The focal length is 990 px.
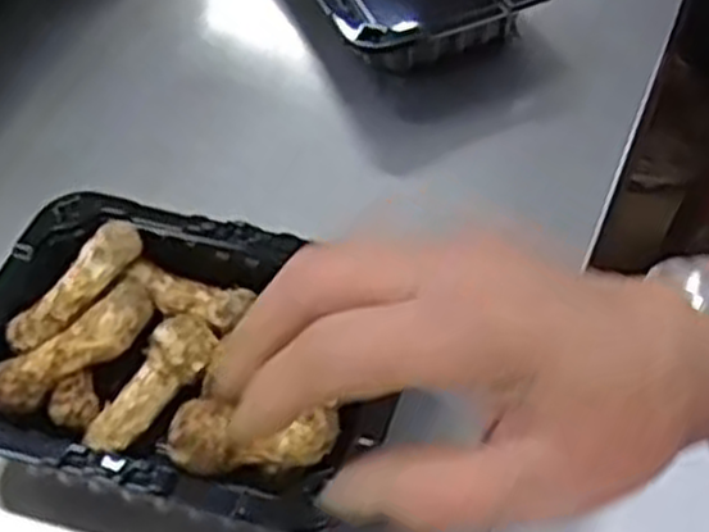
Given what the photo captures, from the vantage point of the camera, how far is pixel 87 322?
1.452ft

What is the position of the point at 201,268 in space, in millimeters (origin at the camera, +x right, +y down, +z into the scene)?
(-68, 1, 464)

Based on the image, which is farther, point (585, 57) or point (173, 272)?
point (585, 57)

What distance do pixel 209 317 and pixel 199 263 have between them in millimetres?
27

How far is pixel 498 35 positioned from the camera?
1.814ft

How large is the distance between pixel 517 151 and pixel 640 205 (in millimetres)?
642

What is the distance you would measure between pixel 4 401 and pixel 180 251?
9.5 centimetres

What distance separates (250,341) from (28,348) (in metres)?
0.190

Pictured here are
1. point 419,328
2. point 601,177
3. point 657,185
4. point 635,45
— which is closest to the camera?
point 419,328

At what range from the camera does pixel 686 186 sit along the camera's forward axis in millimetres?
1113

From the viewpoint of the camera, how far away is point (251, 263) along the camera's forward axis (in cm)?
45.4

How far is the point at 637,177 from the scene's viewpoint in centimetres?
114.4

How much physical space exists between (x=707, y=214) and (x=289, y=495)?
85.5cm

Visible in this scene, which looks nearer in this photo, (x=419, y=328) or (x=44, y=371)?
(x=419, y=328)

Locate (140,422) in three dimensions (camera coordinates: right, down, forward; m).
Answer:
(-0.088, 0.064, 0.430)

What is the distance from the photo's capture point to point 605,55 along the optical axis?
22.06 inches

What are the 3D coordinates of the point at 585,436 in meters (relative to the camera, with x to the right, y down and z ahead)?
(0.060, 0.044, 0.254)

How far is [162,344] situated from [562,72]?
267 millimetres

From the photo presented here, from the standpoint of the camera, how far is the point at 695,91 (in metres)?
1.097

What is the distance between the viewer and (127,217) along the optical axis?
46.8cm

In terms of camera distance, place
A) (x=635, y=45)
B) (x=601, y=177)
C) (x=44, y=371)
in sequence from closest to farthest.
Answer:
(x=44, y=371) → (x=601, y=177) → (x=635, y=45)

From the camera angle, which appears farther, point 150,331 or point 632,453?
point 150,331

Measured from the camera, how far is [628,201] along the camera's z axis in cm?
113.4
